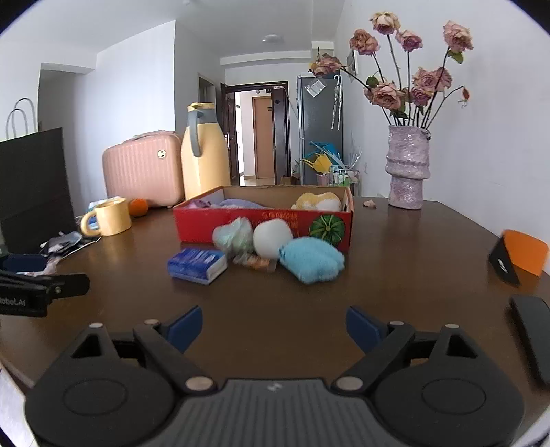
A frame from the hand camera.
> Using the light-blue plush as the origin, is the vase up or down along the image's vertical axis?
Up.
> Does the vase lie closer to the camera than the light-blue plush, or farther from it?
Farther.
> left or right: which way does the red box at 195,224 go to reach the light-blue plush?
Right.
